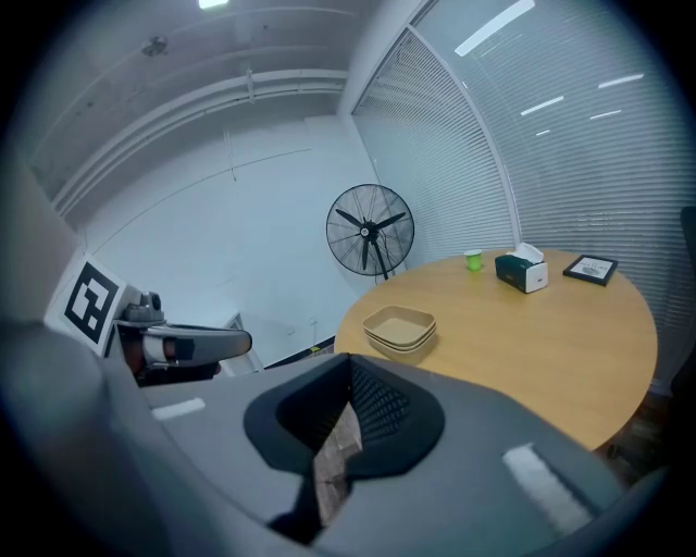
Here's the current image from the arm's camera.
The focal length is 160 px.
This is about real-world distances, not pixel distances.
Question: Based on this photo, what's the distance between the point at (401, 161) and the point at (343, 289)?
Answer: 4.4 feet

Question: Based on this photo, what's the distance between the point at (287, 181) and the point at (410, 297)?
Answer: 5.3 feet

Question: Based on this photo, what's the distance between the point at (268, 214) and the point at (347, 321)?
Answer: 4.5 feet

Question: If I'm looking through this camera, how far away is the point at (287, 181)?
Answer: 4.8 feet

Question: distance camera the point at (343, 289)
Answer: 5.8 feet

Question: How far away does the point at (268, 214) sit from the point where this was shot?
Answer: 4.7 feet

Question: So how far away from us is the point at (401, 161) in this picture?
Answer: 3.9 feet

